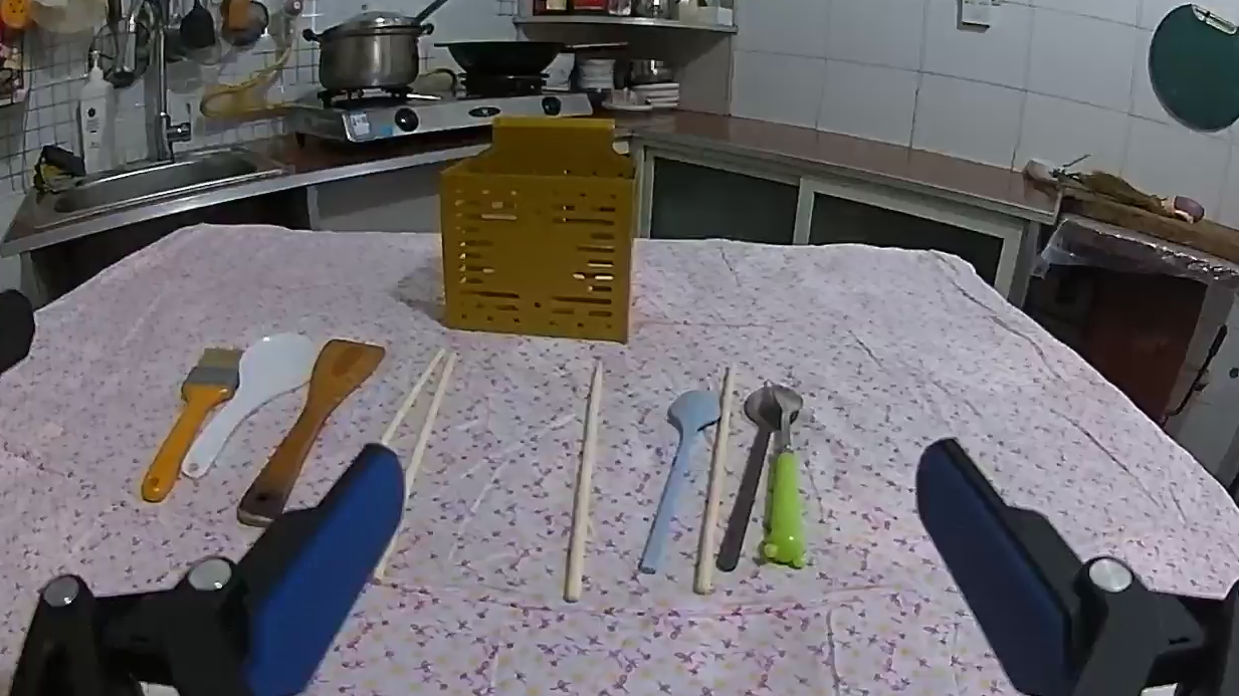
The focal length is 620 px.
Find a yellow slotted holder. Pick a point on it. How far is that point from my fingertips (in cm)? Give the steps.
Where the fingertips would meet: pixel (662, 432), depth: about 12.9 cm
Yellow slotted holder: pixel (541, 217), depth: about 46.5 cm
Forward = object depth - fingertip depth = 46.5 - 12.9 = 33.6 cm
Right of the fingertips: about -8.9 cm
Down from the fingertips: about -7.0 cm
Straight-line distance = sqrt(forward^2 + right^2 + down^2) = sqrt(33.6^2 + (-8.9)^2 + (-7.0)^2) = 35.5 cm
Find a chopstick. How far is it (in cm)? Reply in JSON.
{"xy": [591, 417], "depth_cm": 38.5}
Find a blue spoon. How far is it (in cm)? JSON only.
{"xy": [691, 412], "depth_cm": 39.2}
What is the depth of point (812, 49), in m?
1.901
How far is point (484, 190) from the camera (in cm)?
45.8
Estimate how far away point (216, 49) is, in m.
1.185
